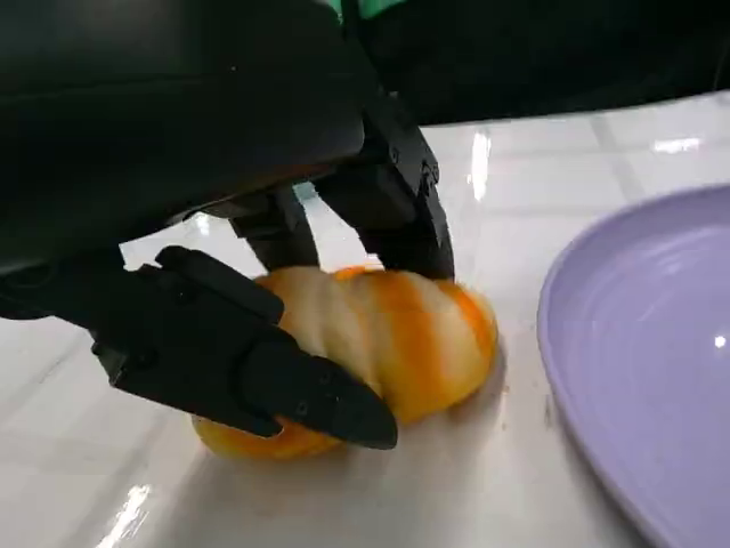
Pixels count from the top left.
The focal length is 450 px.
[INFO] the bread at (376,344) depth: 13.1 cm
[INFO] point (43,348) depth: 22.0 cm
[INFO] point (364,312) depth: 13.4 cm
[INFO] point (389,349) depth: 13.1 cm
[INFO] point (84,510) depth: 14.2 cm
